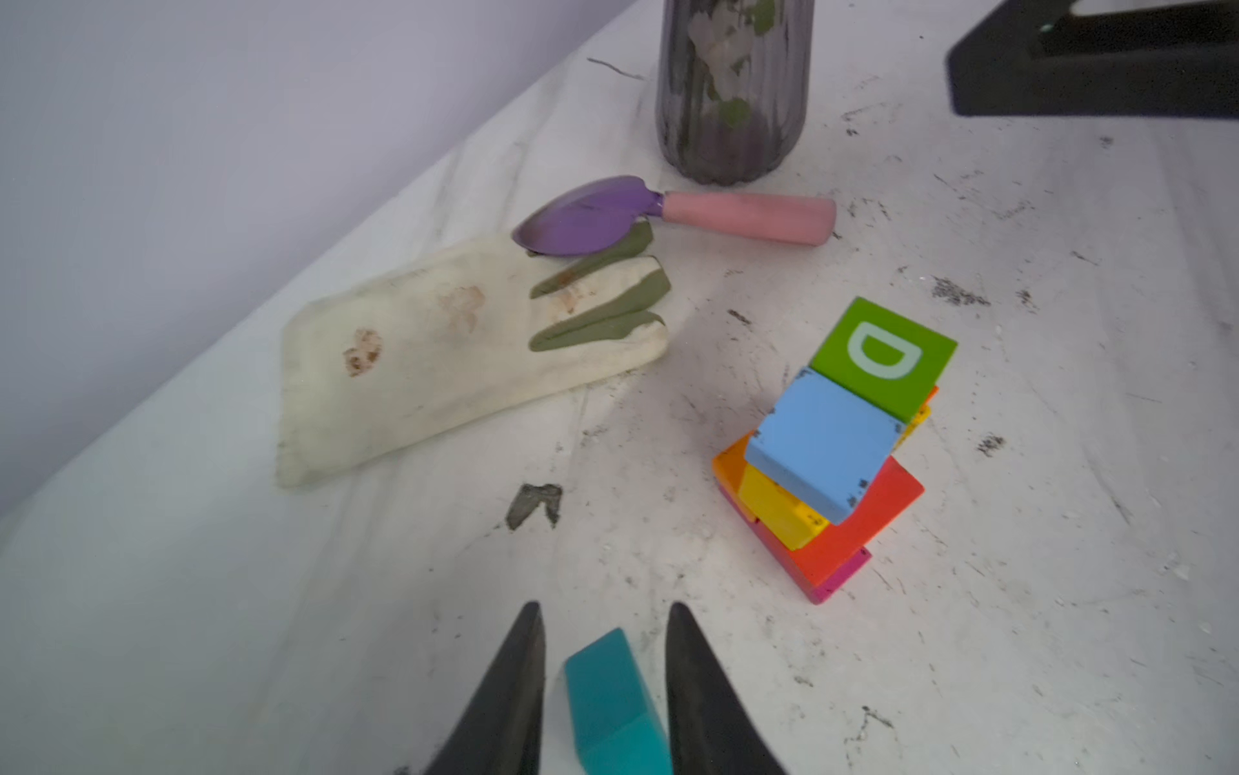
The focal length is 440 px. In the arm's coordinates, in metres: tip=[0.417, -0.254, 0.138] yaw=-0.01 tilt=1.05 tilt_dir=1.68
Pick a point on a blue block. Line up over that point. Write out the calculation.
Blue block: at (617, 730)
Going straight down, the gripper lands at: (656, 657)
Offset right in the picture ≈ -0.013 m
Offset up in the picture ≈ -0.022 m
Picture right, in the arm's axes = (cos(yaw), sin(yaw)) = (cos(-0.01), sin(-0.01)) = (1.000, -0.010)
Picture up, in the arm's axes = (-sin(yaw), cos(yaw)) = (0.010, 1.000)
Move = offset right × picture right + offset up × picture up = -0.013 × (1.000, -0.010) + (-0.022) × (0.010, 1.000) = (-0.013, -0.022) m
New position = tip + move = (0.417, -0.254) + (-0.013, -0.022) = (0.404, -0.276) m
Length of the move = √((-0.013)² + (-0.022)²) = 0.026 m
Already lined up (within 0.02 m)? 0.026 ≥ 0.02, so no
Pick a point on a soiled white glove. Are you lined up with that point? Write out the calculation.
Soiled white glove: at (445, 343)
Going straight down, the gripper lands at: (656, 657)
Offset right in the picture ≈ -0.120 m
Offset up in the picture ≈ 0.159 m
Picture right, in the arm's axes = (cos(yaw), sin(yaw)) = (cos(-0.01), sin(-0.01)) = (1.000, -0.010)
Picture up, in the arm's axes = (-sin(yaw), cos(yaw)) = (0.010, 1.000)
Move = offset right × picture right + offset up × picture up = -0.120 × (1.000, -0.010) + 0.159 × (0.010, 1.000) = (-0.118, 0.160) m
New position = tip + move = (0.417, -0.254) + (-0.118, 0.160) = (0.299, -0.094) m
Length of the move = √((-0.118)² + 0.160²) = 0.199 m
Lined up (within 0.02 m)? 0.199 ≥ 0.02, so no
